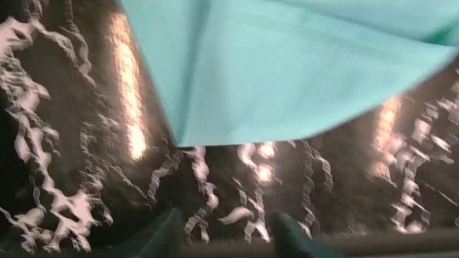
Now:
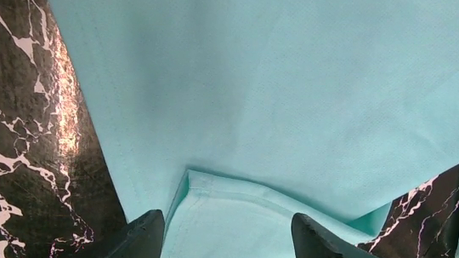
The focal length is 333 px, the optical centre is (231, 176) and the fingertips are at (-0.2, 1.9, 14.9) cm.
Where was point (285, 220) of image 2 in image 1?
[333, 55]
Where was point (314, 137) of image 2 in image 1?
out of view
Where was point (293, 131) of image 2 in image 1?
out of view
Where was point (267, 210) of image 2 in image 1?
[307, 43]
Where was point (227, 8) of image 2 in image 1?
out of view
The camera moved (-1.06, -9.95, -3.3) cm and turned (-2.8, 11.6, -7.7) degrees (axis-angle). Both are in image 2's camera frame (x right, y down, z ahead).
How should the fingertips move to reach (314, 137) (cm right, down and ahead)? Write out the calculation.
Same point in image 1: out of view, so can't triangulate
Depth ≈ 21.9 cm
Right of the camera = (x − centre x) × depth ÷ focal length = (314 − 231) × 21.9 ÷ 333 = 5.5 cm
Down from the camera = (y − centre y) × depth ÷ focal length = (137 − 176) × 21.9 ÷ 333 = -2.6 cm
Offset = (right, down, depth) − fingertips = (5.5, -2.6, 21.9) − (-0.2, 1.9, 14.9) = (5.7, -4.5, 7.0) cm
Between the fingers? no
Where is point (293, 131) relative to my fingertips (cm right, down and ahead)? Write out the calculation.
Same point in image 1: out of view, so can't triangulate
Depth ≈ 21.3 cm
Right of the camera = (x − centre x) × depth ÷ focal length = (293 − 231) × 21.3 ÷ 333 = 4.0 cm
Down from the camera = (y − centre y) × depth ÷ focal length = (131 − 176) × 21.3 ÷ 333 = -2.9 cm
Offset = (right, down, depth) − fingertips = (4.0, -2.9, 21.3) − (-0.2, 1.9, 14.9) = (4.2, -4.8, 6.4) cm
Between the fingers? no
